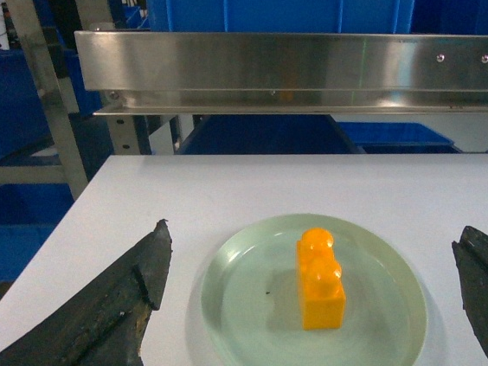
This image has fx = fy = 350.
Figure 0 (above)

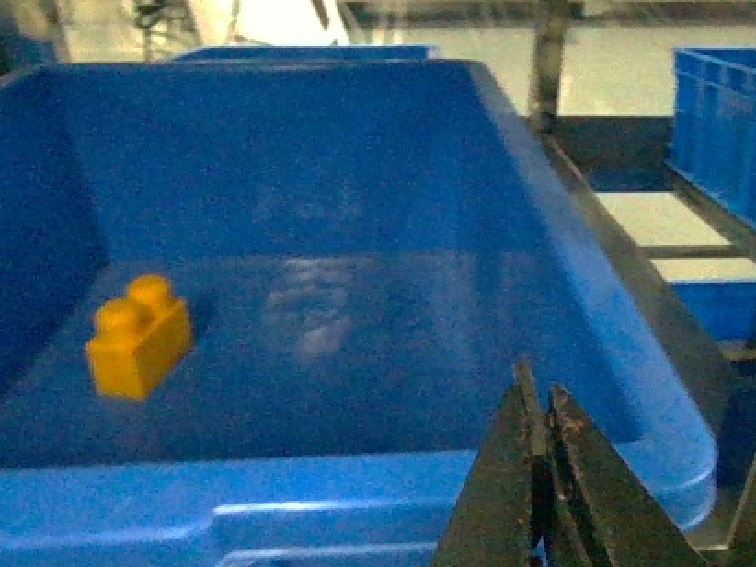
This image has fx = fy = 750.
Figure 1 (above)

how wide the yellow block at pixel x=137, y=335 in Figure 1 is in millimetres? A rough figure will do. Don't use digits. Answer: Seventy-three millimetres.
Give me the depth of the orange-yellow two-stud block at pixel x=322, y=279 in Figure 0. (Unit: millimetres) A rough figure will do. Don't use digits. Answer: Two hundred fifty-seven millimetres.
